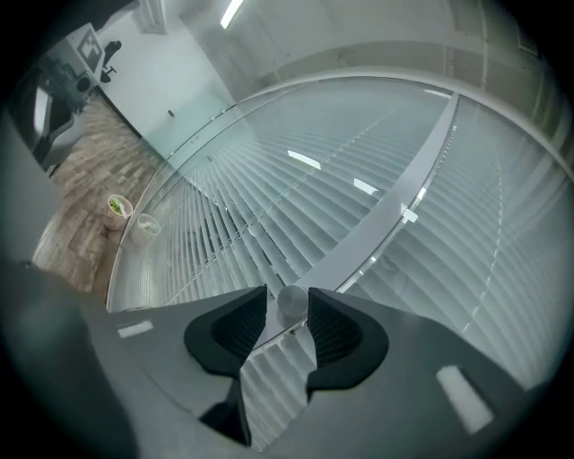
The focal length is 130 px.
the spot at pixel (332, 158) to the spot at pixel (238, 159) straight line (cm)	31.3
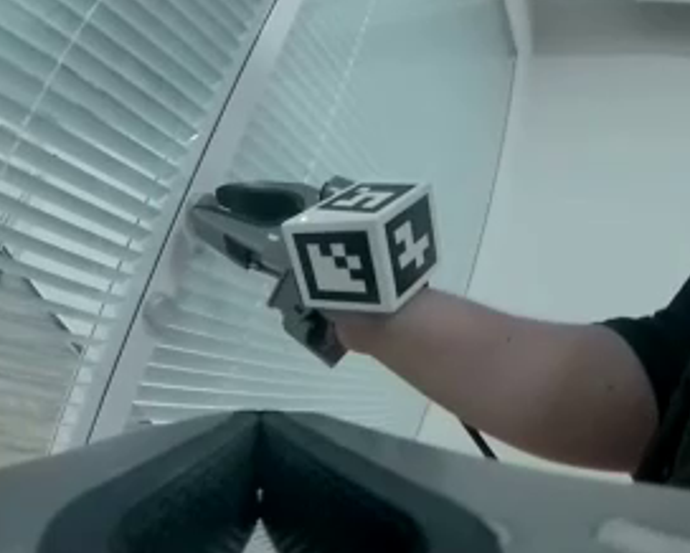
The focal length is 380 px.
the spot at pixel (561, 100) to the spot at pixel (112, 267) straight line (cm)	157.7
